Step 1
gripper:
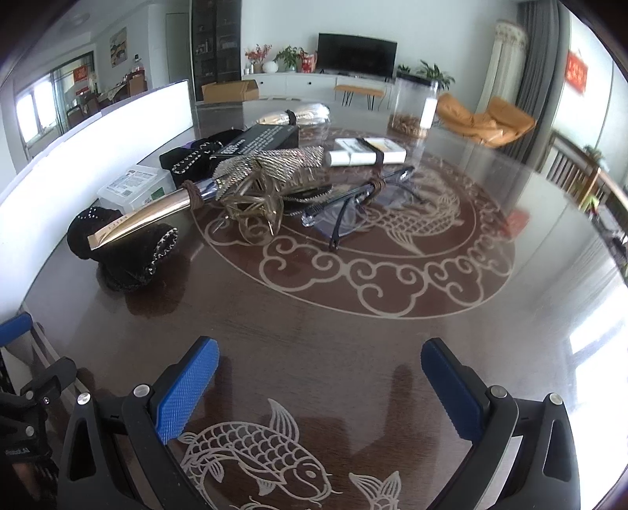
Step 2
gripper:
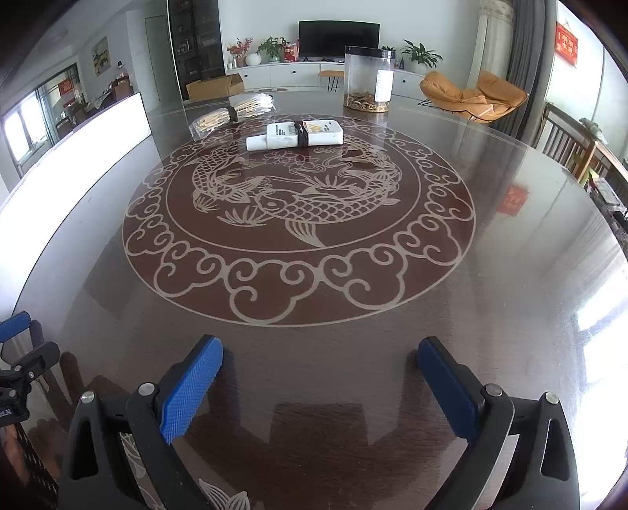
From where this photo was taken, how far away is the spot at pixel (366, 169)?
216 mm
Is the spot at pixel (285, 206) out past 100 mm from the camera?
Yes
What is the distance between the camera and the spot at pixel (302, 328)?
124 mm
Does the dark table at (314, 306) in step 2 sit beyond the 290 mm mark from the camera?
No
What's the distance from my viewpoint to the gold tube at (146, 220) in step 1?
135 mm
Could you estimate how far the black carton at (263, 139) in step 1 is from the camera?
218 mm
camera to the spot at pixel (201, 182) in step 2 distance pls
210 mm
